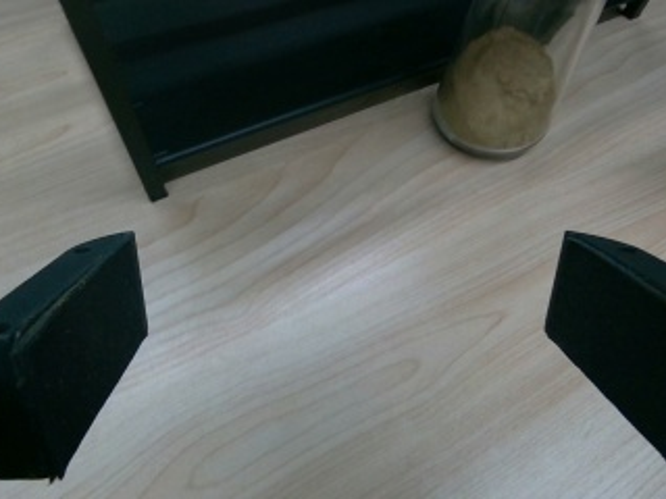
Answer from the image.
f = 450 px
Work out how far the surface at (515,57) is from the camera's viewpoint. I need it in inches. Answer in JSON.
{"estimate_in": 8.1}
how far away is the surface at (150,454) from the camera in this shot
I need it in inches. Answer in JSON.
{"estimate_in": 6.2}
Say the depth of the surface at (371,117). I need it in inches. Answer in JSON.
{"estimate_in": 10.3}
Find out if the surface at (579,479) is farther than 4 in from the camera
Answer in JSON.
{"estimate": true}
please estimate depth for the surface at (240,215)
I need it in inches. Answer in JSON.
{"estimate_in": 8.5}
